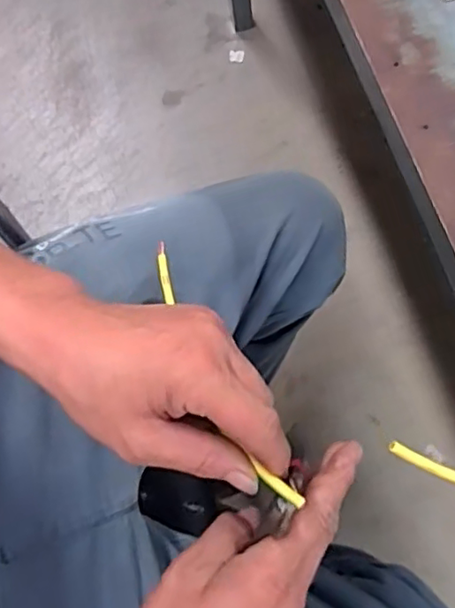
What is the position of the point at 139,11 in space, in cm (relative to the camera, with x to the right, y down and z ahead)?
(-18.7, -61.1, 118.2)

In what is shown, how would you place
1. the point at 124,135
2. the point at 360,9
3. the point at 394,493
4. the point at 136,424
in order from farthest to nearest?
the point at 124,135, the point at 394,493, the point at 360,9, the point at 136,424

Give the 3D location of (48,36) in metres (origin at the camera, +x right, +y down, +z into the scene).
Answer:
(-0.362, -0.539, 1.171)

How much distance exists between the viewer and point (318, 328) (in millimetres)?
1020

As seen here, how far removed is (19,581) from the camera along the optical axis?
443mm

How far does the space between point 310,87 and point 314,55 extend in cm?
7.2

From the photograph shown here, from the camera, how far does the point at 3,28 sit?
3.859 feet

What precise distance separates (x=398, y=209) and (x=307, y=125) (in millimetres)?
238

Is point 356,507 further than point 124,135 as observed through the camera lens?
No

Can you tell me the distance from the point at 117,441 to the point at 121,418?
1.4cm

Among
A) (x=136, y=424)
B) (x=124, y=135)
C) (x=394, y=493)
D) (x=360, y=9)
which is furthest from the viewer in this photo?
(x=124, y=135)

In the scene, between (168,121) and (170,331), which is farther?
(168,121)

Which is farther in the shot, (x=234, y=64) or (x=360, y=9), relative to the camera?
(x=234, y=64)

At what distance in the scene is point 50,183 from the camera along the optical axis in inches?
43.97

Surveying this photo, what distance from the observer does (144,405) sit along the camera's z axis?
314 mm

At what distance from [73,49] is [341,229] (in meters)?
0.840

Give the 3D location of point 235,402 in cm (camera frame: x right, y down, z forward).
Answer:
(0.5, 4.7, 30.6)

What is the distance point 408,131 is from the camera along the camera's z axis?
41.8 cm

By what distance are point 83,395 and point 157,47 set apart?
3.327 feet

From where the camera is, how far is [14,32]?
3.863ft

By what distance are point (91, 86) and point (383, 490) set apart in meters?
0.903

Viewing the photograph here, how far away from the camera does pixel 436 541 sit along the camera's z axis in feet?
3.064

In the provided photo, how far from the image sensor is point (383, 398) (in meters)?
0.987
